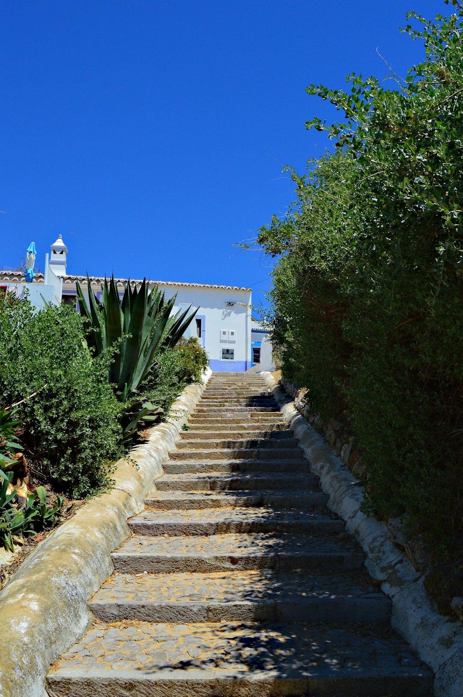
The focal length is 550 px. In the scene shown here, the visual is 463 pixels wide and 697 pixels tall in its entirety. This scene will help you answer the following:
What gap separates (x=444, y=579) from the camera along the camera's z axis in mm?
3254

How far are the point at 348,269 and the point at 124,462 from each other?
9.94 ft

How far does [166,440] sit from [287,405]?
2.95 meters

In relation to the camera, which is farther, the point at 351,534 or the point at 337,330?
the point at 337,330

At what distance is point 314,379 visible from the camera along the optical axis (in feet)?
21.9

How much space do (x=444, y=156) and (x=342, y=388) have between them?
7.23ft

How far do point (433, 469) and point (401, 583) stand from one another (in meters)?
1.03

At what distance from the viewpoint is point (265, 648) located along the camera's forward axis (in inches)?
132

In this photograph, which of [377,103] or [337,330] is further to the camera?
[337,330]

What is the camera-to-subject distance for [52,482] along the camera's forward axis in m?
4.80

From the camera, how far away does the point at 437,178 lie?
300 cm

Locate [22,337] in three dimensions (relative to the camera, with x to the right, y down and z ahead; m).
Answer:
(-1.82, -0.09, 4.78)

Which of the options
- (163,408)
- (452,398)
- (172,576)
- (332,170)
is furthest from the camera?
(163,408)

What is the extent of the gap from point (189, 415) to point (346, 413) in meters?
5.05

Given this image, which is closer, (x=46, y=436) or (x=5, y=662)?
(x=5, y=662)

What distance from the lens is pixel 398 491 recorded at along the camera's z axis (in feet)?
11.6

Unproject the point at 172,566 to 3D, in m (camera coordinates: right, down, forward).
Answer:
(-0.48, 1.76, 4.44)

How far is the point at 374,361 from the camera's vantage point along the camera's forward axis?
3711 millimetres

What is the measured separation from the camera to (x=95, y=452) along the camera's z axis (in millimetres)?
4867

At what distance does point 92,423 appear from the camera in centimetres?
502

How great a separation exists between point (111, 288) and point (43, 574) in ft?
11.6

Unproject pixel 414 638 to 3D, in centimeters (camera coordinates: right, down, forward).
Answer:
(112, 178, 336)

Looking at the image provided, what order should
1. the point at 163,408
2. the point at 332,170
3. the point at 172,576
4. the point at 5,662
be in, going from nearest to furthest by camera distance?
the point at 5,662
the point at 172,576
the point at 332,170
the point at 163,408
